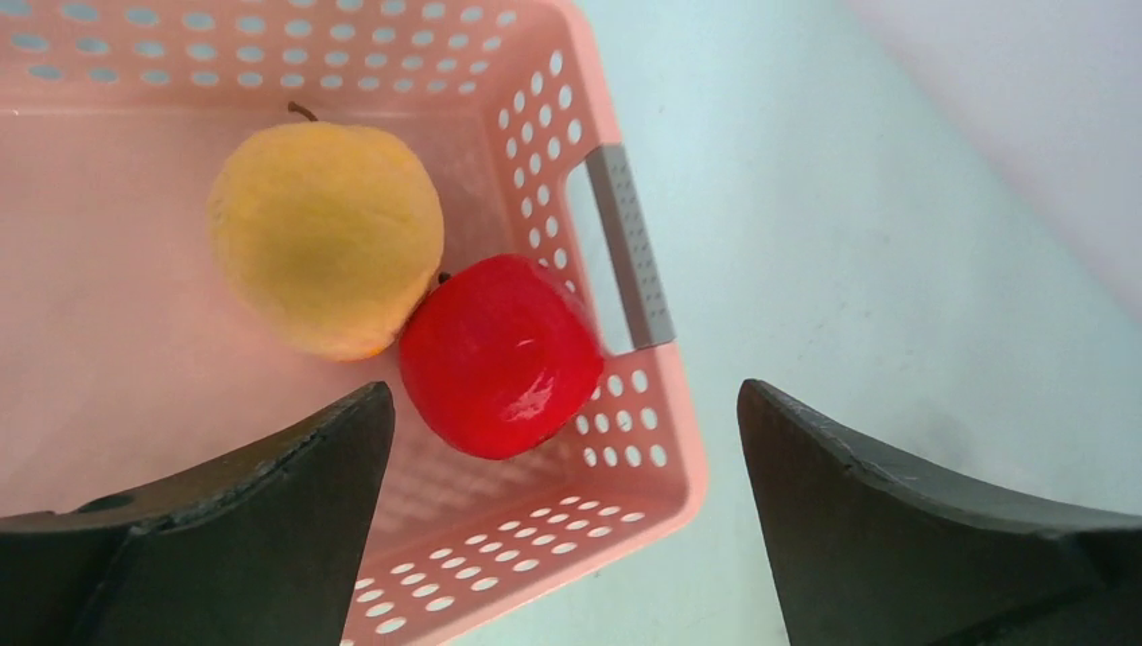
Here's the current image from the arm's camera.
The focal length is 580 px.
7 inches wide hole, the orange-yellow fruit located at 326,218 pass or not
yes
how wide the red fruit located at 501,353 is? A rough figure will do. Reply in plain English.
The span of the red fruit located at 501,353 from edge to edge is 3 inches.
Give an estimate of the distance between the red fruit located at 501,353 and the orange-yellow fruit located at 326,218. A rough figure will do. Reply in plain English.
From the red fruit located at 501,353 to the orange-yellow fruit located at 326,218 it is 3 inches.
In this picture, how far from the camera is the orange-yellow fruit located at 326,218? A rough figure will do. Reply in plain English.
The camera's distance to the orange-yellow fruit located at 326,218 comes out to 7 inches.
